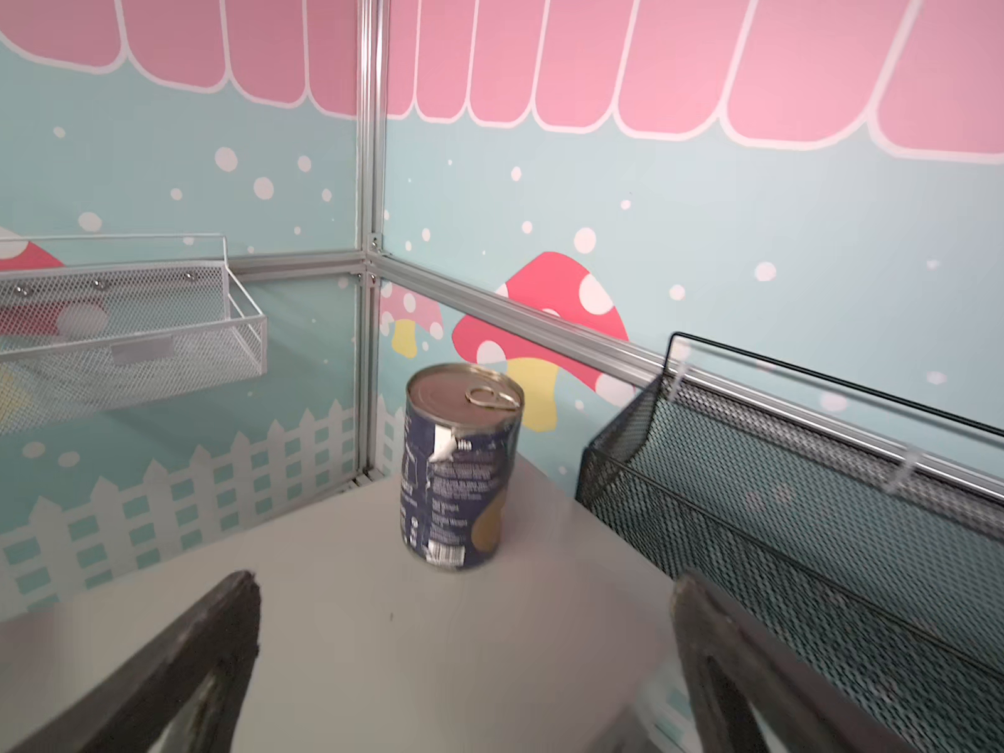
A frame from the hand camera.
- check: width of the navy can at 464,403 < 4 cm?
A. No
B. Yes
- A.
